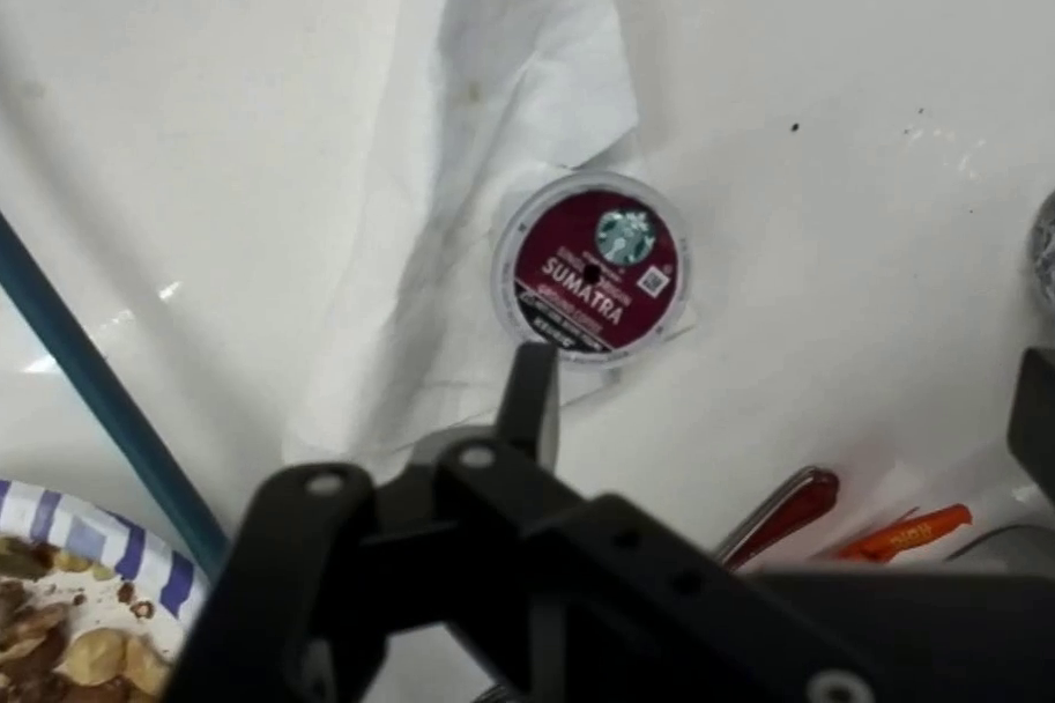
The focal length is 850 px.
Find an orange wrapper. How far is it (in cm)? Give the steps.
Location: (912, 533)
Endpoints: (851, 559), (966, 508)
Span in the image = sqrt((966 - 851)**2 + (559 - 508)**2) = 126 px
Actual span ~ 4.0 cm
Distance = focal length * actual span / span in the image = 850 * 4.0 / 126 = 27.0 cm
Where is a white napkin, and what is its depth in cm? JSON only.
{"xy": [506, 103], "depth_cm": 21.6}
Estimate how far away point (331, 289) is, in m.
0.233
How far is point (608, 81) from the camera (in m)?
0.213
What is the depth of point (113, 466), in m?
0.231
